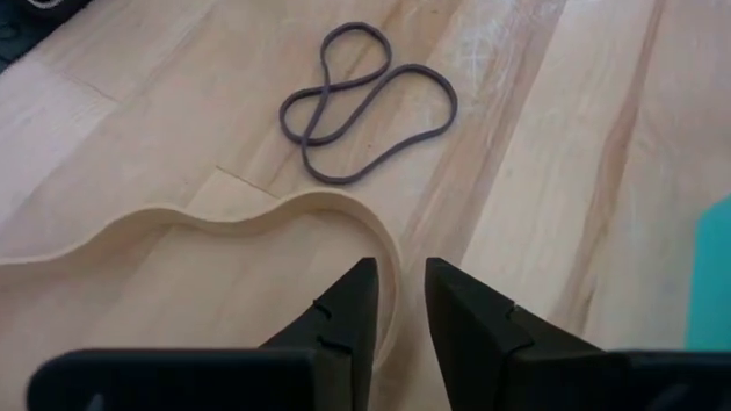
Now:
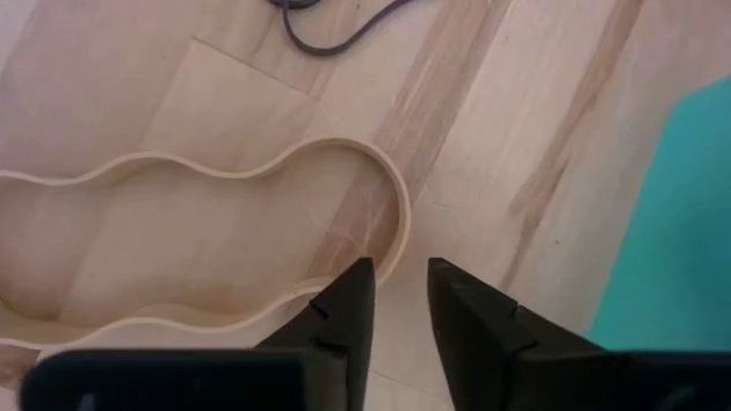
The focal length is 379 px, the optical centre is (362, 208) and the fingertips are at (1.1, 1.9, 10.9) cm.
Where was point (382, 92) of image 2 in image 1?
[394, 216]
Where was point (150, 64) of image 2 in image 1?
[170, 184]
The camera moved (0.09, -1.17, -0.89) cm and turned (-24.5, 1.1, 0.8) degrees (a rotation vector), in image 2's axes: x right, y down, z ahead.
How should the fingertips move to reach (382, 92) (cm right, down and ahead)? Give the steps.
Same point in image 1: (394, 216)
Lens distortion: small
Without the rotation = (394, 216) rotated by (24.5, -1.1, -0.8) degrees = (388, 45)
Shift in y = 45 - 92 = -47 px
Pixels from centre = 45 - 208 = -163 px
Depth = (focal length × move down - pixels from centre × move ahead) / shift = (379 × (-1.17) - (-163) × (-0.89)) / (-47) = (-443.43 - 145.07) / (-47) = -588.5 / (-47) = 12.5 cm
Right of the camera = (x - centre x) × depth / focal length = (382 - 362) × 12.5 / 379 = 0.7 cm
Down from the camera = (y - centre y) × depth / focal length = (92 - 208) × 12.5 / 379 = -3.8 cm
From the fingertips = (right, down, depth) - fingertips = (0.7, -3.8, 12.5) - (1.1, 1.9, 10.9) = (-0.4, -5.7, 1.6) cm
Between the fingers? no
